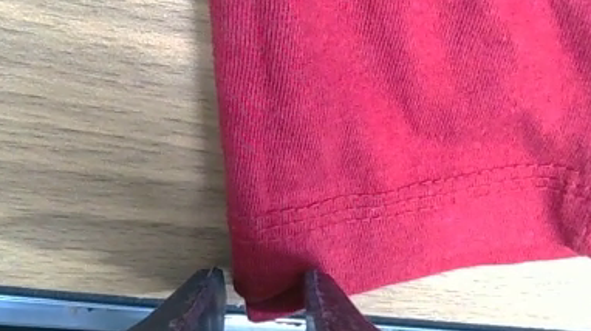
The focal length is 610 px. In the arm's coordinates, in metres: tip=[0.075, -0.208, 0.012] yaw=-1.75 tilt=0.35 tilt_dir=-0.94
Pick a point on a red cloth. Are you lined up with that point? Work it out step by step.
Red cloth: at (495, 48)
Where the gripper would land: (262, 284)
Gap right in the image ≈ 0.050 m
Gap up in the image ≈ 0.056 m
Image right, in the arm's axes = (cos(yaw), sin(yaw)) = (cos(-1.75), sin(-1.75)) = (-0.178, -0.984)
Image up, in the arm's axes = (-sin(yaw), cos(yaw)) = (0.984, -0.178)
Move = gap right × image right + gap up × image up = 0.050 × (-0.178, -0.984) + 0.056 × (0.984, -0.178) = (0.046, -0.059) m
New position = tip + move = (0.075, -0.208) + (0.046, -0.059) = (0.121, -0.267) m
Length of the move = √(0.046² + (-0.059)²) = 0.075 m
Lined up (within 0.02 m)? 0.075 ≥ 0.02, so no
